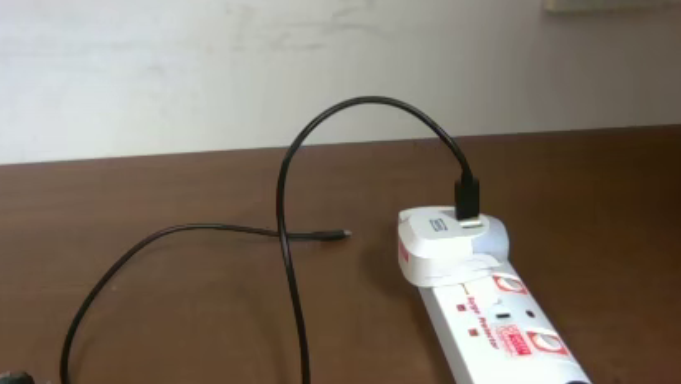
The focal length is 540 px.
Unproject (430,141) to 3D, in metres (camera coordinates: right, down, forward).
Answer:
(0.105, -0.059, 0.646)

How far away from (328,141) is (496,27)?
0.223 meters

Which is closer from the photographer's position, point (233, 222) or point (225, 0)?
point (233, 222)

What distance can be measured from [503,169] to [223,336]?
0.358 m

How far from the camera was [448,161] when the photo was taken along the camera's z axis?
59.8 centimetres

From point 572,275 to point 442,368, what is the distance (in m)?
0.149

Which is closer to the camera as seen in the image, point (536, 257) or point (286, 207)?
point (536, 257)

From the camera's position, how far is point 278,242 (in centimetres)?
44.8

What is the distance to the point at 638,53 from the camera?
0.648 metres

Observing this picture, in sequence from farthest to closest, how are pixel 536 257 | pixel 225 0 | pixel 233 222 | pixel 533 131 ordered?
pixel 533 131, pixel 225 0, pixel 233 222, pixel 536 257

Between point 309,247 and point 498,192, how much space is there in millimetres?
204

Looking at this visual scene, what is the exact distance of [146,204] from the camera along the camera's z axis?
19.88 inches

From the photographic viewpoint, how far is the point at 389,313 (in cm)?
37.1

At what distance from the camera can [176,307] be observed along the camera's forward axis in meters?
0.373

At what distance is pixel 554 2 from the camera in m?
0.595

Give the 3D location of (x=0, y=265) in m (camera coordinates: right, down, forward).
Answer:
(-0.276, 0.060, 0.414)

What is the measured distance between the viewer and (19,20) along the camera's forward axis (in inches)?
20.48

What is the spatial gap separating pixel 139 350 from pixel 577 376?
260 millimetres

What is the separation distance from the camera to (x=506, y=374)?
0.290 meters

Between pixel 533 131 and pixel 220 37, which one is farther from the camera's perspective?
pixel 533 131

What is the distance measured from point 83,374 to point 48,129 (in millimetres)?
357

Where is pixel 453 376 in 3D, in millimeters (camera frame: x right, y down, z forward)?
(67, 110, 322)

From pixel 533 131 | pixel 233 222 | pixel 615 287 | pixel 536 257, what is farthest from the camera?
pixel 533 131
